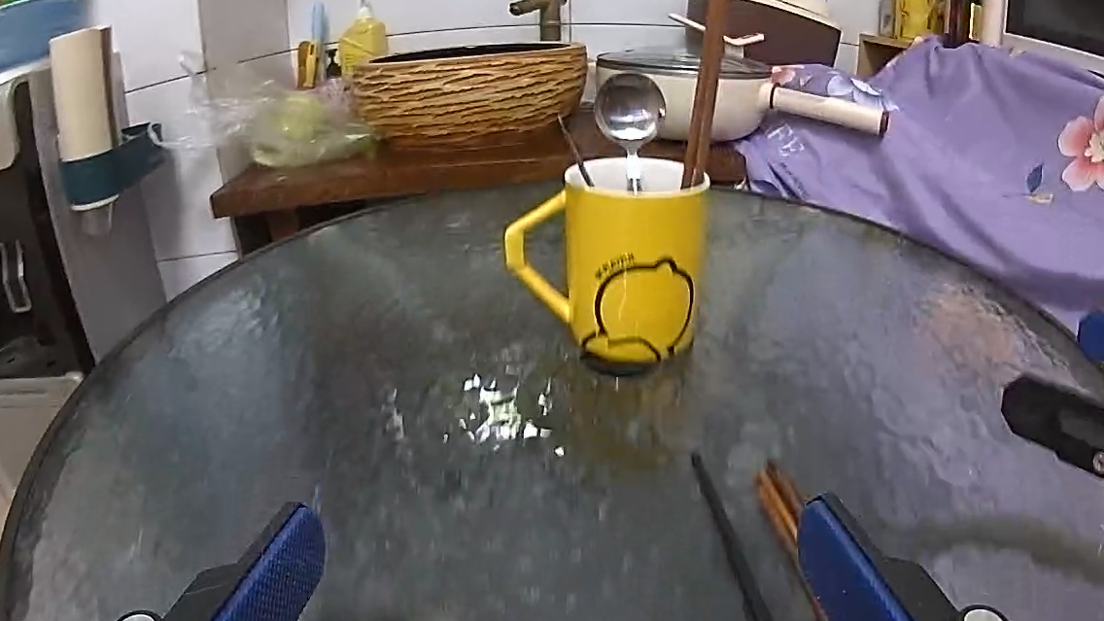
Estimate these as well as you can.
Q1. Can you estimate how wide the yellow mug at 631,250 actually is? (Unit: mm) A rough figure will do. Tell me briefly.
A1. Roughly 119 millimetres.

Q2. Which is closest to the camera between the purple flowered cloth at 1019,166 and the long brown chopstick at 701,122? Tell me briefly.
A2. The long brown chopstick, I think.

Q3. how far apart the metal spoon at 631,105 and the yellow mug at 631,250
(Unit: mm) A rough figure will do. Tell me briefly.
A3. It comes to 106 millimetres.

